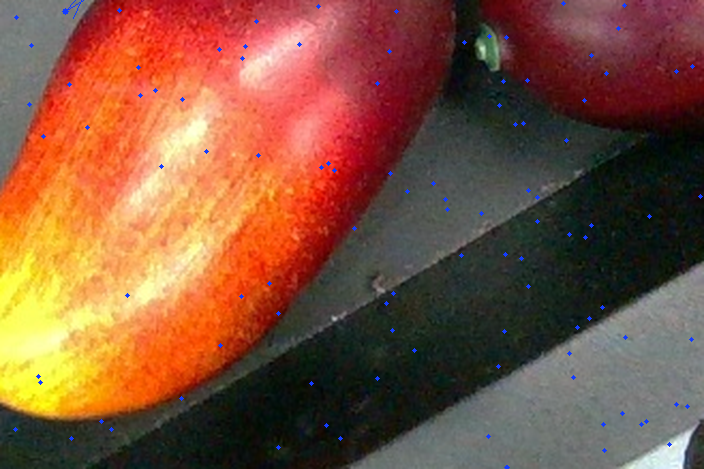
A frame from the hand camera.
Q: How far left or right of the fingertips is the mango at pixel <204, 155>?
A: 1.8 cm to the left
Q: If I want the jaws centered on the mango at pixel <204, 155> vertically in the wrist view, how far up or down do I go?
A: 1.4 cm up
